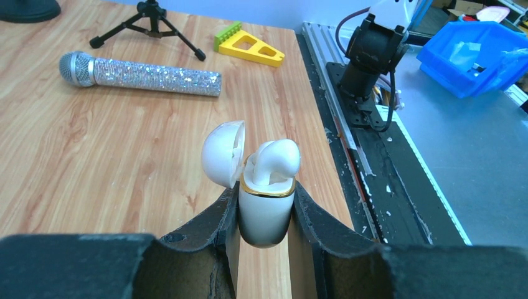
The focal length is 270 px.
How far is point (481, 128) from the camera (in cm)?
55.6
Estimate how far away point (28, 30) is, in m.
0.476
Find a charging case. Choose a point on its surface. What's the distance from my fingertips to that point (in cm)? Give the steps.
Where the fingertips would meet: pixel (266, 183), depth: about 14.9 cm
Charging case: pixel (264, 200), depth: about 9.8 cm
Ahead = object depth - fingertip depth = 9.8 - 14.9 = -5.1 cm
Right of the fingertips: about 0.0 cm
Down from the fingertips: about 0.0 cm
Total distance = sqrt(ahead^2 + right^2 + down^2) = sqrt((-5.1)^2 + 0.0^2 + 0.0^2) = 5.1 cm
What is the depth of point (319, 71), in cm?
60.2
